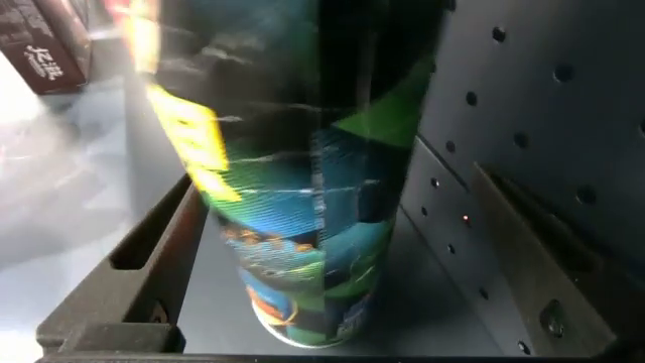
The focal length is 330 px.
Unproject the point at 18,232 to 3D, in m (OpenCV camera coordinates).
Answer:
(-0.203, 0.034, 0.219)

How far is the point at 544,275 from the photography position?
8.2 centimetres

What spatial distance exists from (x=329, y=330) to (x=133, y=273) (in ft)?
0.300

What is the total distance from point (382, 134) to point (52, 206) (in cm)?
26.4

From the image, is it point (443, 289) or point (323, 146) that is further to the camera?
point (443, 289)

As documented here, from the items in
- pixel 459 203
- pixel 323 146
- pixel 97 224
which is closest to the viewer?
pixel 323 146

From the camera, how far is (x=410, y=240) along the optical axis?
199 mm

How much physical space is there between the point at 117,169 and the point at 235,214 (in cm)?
21.9

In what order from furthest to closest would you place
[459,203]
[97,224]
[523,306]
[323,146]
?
[97,224] > [459,203] > [523,306] > [323,146]

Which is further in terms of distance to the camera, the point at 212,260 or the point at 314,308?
the point at 212,260

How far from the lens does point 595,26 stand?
0.079 meters

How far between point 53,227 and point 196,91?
0.767 feet

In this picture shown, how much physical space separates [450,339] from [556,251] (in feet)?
0.353

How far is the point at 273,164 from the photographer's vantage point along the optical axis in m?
0.066

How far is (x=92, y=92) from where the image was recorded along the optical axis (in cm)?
31.1

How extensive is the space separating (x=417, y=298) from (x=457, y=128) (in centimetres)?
9.7

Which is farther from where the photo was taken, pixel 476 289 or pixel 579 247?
pixel 476 289

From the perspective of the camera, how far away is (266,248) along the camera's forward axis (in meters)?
0.091

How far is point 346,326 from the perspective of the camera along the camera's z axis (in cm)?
14.5

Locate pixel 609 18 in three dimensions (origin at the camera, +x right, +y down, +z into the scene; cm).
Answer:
(6.7, -3.8, 7.6)

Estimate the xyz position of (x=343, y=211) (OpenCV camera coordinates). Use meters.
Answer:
(0.005, 0.007, 0.079)

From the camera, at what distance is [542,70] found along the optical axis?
0.310 feet

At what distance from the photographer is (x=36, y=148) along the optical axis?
27.0cm
